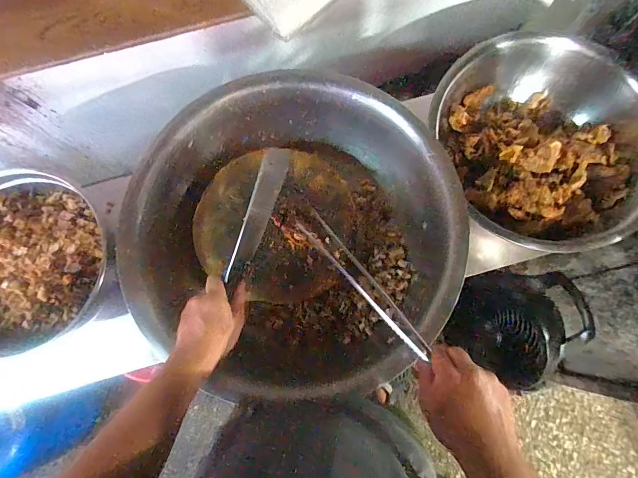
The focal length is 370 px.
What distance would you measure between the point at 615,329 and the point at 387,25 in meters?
0.92

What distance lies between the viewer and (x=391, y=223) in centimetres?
74.0

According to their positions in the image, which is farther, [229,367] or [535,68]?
[535,68]

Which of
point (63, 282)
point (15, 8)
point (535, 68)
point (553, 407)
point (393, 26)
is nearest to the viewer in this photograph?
point (15, 8)

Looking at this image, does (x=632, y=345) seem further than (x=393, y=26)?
Yes

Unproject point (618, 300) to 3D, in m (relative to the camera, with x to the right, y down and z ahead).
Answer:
(0.723, 0.148, 0.916)

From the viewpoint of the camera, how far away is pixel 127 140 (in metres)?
0.91

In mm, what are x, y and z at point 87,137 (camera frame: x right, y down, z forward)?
(-541, -236, 862)

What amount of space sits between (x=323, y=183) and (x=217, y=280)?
0.28 meters

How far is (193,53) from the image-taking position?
72.5cm

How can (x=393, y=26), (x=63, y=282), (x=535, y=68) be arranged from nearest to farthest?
(x=63, y=282) < (x=535, y=68) < (x=393, y=26)

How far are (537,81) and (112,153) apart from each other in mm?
978

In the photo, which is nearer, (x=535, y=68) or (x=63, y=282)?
(x=63, y=282)

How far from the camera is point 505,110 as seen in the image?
0.80 m

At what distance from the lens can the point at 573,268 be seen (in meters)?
1.02

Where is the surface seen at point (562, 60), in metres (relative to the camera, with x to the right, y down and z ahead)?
(0.465, -0.341, 0.721)

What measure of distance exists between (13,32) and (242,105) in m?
0.33

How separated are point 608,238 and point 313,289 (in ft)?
1.67

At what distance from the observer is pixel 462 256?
578 millimetres

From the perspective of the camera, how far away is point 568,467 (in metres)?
1.31

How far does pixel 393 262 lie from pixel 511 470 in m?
0.39

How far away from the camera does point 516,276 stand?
2.497 feet

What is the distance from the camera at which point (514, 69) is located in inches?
29.41
